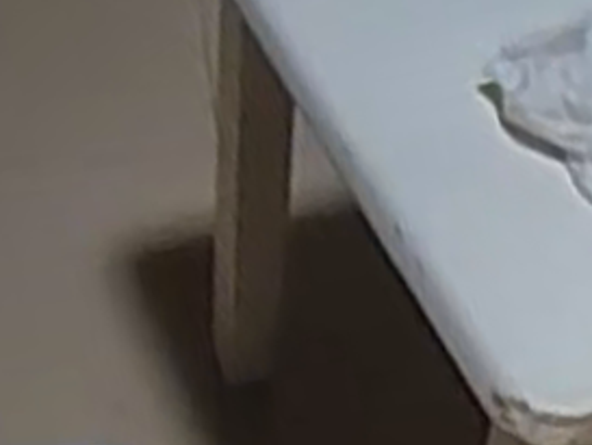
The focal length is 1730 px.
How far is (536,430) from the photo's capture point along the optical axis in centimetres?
75.3

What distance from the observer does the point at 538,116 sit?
86.2cm

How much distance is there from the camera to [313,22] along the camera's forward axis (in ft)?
3.115

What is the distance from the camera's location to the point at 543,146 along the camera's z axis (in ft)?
2.818

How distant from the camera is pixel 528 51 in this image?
2.922ft

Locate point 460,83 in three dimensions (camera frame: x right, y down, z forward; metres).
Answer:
(0.085, -0.071, 0.890)

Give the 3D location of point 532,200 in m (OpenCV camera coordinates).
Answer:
(0.114, -0.011, 0.839)

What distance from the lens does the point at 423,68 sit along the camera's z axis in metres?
0.902

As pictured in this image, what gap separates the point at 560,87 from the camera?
0.863 meters

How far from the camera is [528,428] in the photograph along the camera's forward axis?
754 mm

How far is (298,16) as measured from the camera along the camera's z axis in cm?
95.5

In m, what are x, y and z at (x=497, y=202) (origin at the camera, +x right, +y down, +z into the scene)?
(0.097, -0.010, 0.838)
